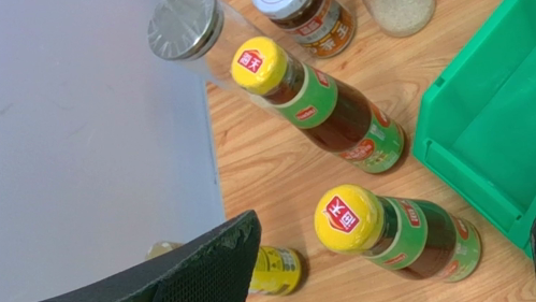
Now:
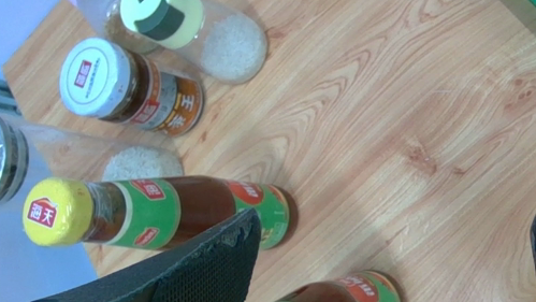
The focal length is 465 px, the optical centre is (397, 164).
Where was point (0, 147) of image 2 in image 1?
[208, 14]
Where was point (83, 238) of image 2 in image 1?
[267, 93]
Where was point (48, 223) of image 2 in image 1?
[254, 69]
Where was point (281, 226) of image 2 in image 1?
[394, 155]
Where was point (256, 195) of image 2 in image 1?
[385, 120]
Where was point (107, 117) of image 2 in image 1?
[279, 21]
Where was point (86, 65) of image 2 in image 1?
out of view
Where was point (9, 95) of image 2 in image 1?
out of view
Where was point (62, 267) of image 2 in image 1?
[189, 141]
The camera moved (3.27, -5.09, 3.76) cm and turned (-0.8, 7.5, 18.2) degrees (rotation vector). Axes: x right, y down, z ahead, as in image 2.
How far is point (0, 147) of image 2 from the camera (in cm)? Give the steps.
Match in image 1: (208, 14)
Lens distortion: too large to triangulate
Estimated depth ~ 28.7 cm
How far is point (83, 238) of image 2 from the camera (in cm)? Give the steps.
Match in image 1: (267, 93)
Lens distortion: small
With the camera's turn undone = (267, 93) rotated by (0.8, -7.5, -18.2) degrees = (181, 139)
Parallax in y = 139 - 238 = -99 px
Pixels from centre = 139 - 164 = -25 px
Depth = (focal length * move down - pixels from centre * move ahead) / parallax = (465 * (-5.09) - (-25) * 3.76) / (-99) = (-2366.85 - (-94)) / (-99) = -2272.85 / (-99) = 23.0 cm
